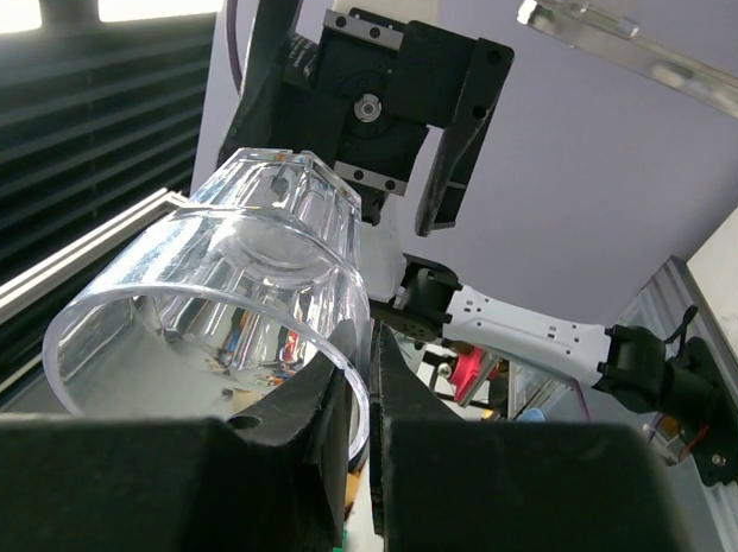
what's the real distance point <340, 391> to point <462, 105>
A rough figure will do.
187 mm
what's the real distance point <618, 128> to point <388, 55>
A rough figure will do.
569 mm
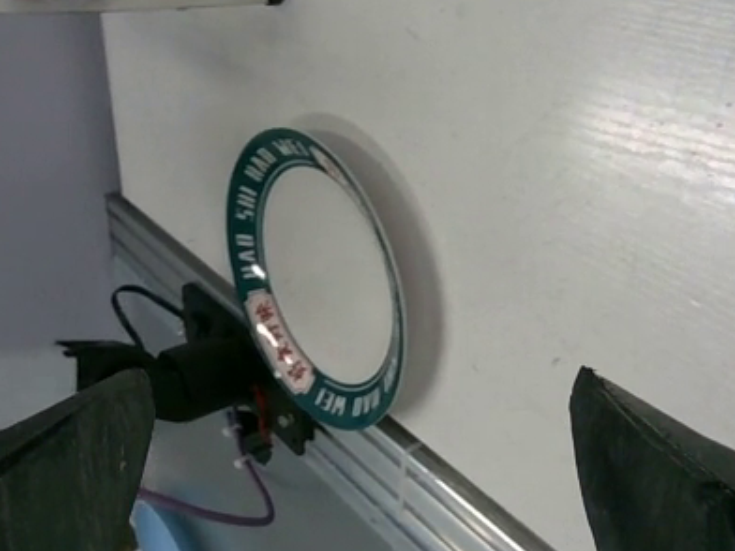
what's the real distance point <332, 461> to point <263, 242>
A rough figure will do.
174 mm
what's the real distance point <722, 514> to point <454, 351>
A rough figure will do.
330 mm
